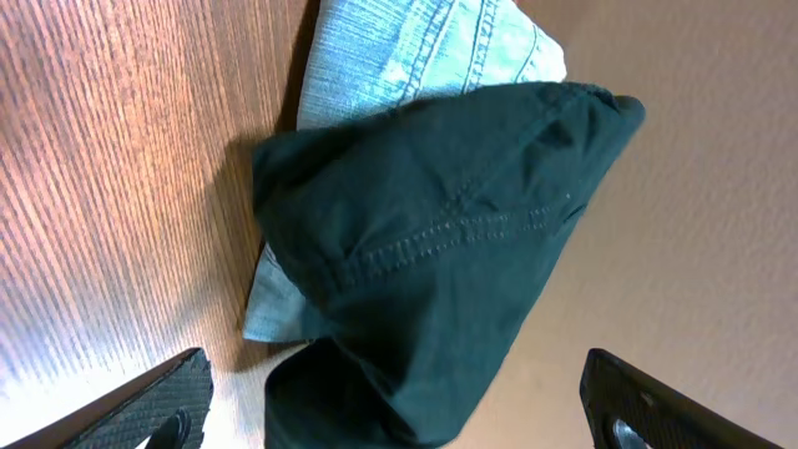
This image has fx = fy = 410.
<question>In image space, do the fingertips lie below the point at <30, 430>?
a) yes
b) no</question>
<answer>b) no</answer>
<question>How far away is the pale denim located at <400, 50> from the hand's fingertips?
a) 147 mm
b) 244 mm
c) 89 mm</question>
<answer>a) 147 mm</answer>
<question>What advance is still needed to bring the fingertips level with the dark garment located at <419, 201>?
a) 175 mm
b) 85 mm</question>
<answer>b) 85 mm</answer>
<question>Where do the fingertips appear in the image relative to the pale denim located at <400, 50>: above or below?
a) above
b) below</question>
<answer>b) below</answer>
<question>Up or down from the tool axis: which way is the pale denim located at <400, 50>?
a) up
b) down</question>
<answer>a) up</answer>
